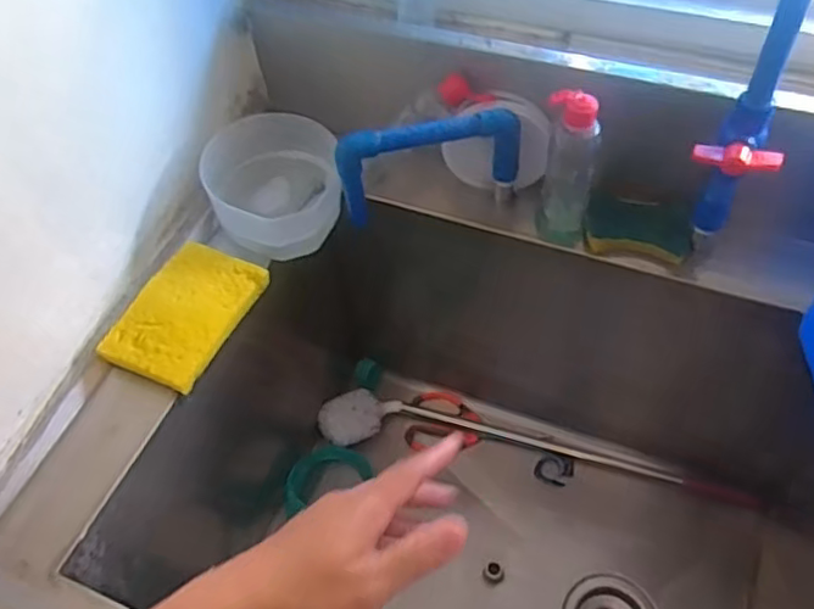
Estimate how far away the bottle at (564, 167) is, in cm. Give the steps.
Endpoints: (579, 89), (561, 246)
Actual span ≈ 15.1 cm
Span in pixels = √((579 − 561)² + (246 − 89)²) = 158 px
Focal length ≈ 700 px
Distance from the camera = focal length × actual span ÷ span in pixels = 700 × 15.1 ÷ 158 = 66.9 cm
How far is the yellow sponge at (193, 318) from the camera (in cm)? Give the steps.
Endpoints: (227, 254), (138, 374)
Actual span ≈ 14.2 cm
Span in pixels = √((227 − 138)² + (374 − 254)²) = 149 px
Distance from the camera = focal length × actual span ÷ span in pixels = 700 × 14.2 ÷ 149 = 66.7 cm
